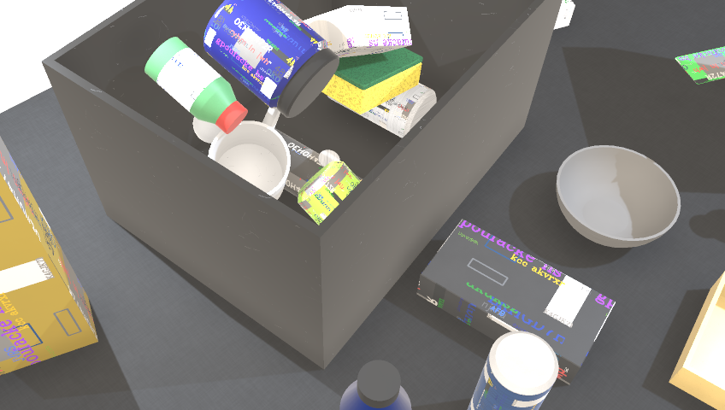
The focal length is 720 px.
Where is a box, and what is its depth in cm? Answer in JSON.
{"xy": [514, 295], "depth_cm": 69.0}
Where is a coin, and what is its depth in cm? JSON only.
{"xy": [327, 157], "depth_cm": 76.1}
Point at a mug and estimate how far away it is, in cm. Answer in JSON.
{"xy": [255, 153], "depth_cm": 76.0}
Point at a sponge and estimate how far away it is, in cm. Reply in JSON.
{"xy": [374, 79], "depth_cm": 74.5}
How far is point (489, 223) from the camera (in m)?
0.790
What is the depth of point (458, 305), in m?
0.698
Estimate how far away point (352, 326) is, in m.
0.687
